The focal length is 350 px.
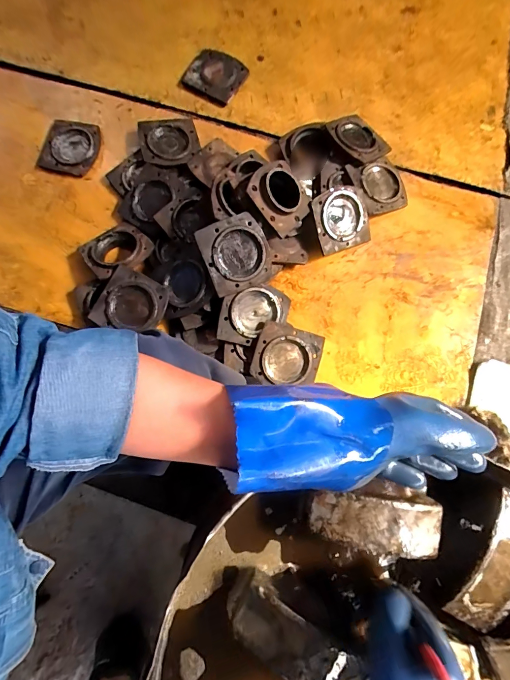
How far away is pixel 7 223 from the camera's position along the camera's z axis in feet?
3.904

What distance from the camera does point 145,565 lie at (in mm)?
764

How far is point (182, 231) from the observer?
98.5 centimetres

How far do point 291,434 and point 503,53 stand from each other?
64.47 inches

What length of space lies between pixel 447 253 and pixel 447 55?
806mm

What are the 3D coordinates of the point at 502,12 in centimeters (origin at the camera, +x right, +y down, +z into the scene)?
(91.4, -121.1, 129.5)

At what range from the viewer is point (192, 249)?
0.908m

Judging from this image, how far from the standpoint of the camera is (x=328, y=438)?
0.835ft

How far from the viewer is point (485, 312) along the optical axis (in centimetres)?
93.2

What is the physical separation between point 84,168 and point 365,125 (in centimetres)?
100.9

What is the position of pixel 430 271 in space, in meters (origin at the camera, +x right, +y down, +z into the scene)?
(0.480, -0.187, 0.959)

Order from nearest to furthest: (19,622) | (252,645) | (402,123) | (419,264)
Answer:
(19,622) < (252,645) < (419,264) < (402,123)

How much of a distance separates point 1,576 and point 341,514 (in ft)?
1.095

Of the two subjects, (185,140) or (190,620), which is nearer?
(190,620)

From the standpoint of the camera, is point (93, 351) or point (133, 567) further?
point (133, 567)

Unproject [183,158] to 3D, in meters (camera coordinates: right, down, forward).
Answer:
(-0.264, -0.674, 1.302)

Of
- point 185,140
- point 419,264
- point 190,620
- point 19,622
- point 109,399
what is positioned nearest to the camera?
point 109,399

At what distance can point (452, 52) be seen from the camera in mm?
1230

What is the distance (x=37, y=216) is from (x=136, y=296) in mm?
536

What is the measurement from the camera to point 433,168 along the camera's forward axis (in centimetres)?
106.6

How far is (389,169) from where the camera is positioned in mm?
1047

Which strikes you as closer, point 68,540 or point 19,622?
point 19,622

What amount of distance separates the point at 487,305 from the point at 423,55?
38.22 inches
